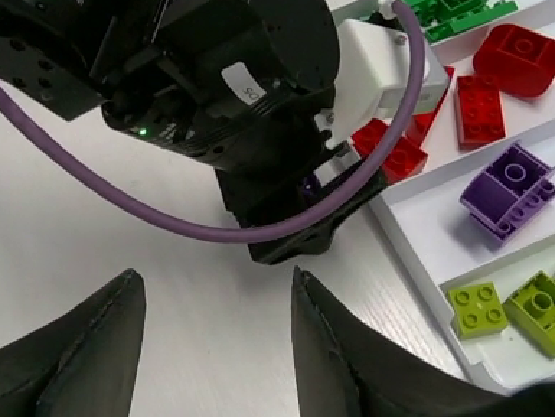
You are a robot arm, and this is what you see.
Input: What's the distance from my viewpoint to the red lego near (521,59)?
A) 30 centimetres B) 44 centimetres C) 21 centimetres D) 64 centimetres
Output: B
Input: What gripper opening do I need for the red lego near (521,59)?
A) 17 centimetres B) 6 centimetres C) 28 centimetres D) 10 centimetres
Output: B
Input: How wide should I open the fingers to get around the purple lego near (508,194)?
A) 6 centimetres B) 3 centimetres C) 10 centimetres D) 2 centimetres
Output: A
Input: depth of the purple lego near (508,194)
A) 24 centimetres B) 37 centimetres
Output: B
